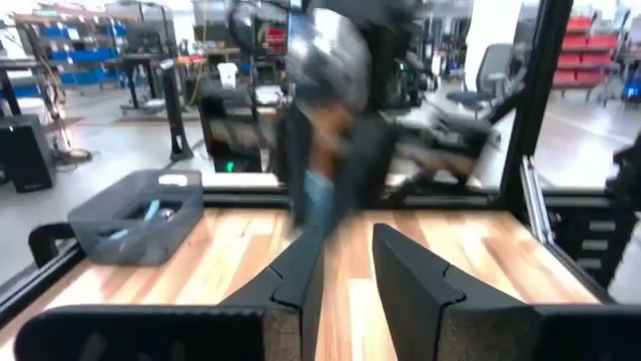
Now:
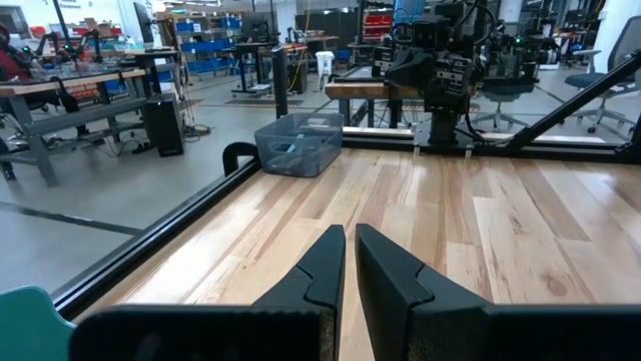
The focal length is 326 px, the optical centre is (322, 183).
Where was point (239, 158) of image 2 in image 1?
[58, 243]
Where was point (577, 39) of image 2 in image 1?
[452, 58]
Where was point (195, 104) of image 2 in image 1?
[73, 124]
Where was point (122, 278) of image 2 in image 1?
out of view
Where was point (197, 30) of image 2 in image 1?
[74, 37]
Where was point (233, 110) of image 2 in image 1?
[122, 130]
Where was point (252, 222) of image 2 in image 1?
out of view
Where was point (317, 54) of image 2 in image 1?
[220, 66]
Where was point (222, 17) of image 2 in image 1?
[106, 24]
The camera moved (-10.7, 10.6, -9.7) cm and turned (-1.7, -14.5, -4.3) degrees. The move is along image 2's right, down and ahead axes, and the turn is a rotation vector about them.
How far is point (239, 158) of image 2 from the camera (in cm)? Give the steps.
In image 1: (58, 243)
Lens distortion: small
Without the rotation = (58, 243) rotated by (1.7, 14.5, 4.3) degrees = (171, 211)
Shift in x = 171 - 239 = -68 px
Pixels from centre = 171 - 322 = -151 px
Depth = (focal length × move right - pixels from centre × move ahead) / shift = (326 × (-10.7) - (-151) × (-9.7)) / (-68) = (-3488.2 - 1464.7) / (-68) = -4952.9 / (-68) = 72.8 cm
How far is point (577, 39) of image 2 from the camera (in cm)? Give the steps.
In image 1: (452, 58)
Lens distortion: small
Without the rotation = (452, 58) rotated by (1.7, 14.5, 4.3) degrees = (575, 41)
Shift in x = 575 - 577 = -2 px, too small to triangulate
Depth ≈ 426.9 cm
